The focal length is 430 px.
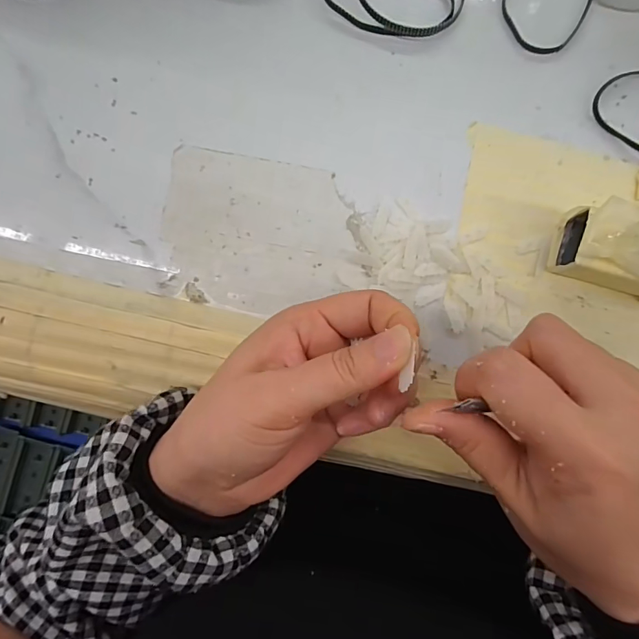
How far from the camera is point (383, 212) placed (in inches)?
9.41

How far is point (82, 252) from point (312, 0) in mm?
189

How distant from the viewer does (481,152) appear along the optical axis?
0.233 m

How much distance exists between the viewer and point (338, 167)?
243 mm

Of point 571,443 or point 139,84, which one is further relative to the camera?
point 139,84

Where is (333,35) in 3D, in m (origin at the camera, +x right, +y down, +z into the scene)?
(0.009, -0.158, 0.242)

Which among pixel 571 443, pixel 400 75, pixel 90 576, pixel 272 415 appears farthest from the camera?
pixel 400 75

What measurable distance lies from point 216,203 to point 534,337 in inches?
7.12

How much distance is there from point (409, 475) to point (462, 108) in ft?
0.685

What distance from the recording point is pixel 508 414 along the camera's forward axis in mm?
138

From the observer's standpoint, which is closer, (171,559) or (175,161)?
(171,559)

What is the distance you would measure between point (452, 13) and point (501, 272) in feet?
0.478

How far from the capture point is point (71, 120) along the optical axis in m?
0.258

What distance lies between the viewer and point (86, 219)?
0.849 ft

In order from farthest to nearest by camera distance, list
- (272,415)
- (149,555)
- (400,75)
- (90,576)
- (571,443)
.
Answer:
1. (400,75)
2. (90,576)
3. (149,555)
4. (272,415)
5. (571,443)

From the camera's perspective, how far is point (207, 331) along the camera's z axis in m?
0.245

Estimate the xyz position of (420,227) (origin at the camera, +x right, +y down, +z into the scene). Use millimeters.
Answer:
(57, -51, 235)

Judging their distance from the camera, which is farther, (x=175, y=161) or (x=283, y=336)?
(x=175, y=161)

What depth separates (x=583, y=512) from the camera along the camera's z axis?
0.439ft

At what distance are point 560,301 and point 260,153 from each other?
188 mm

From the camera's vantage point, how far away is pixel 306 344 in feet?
0.633

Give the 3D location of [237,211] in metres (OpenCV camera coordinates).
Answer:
(-0.044, -0.060, 0.249)

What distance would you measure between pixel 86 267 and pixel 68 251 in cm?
1.3
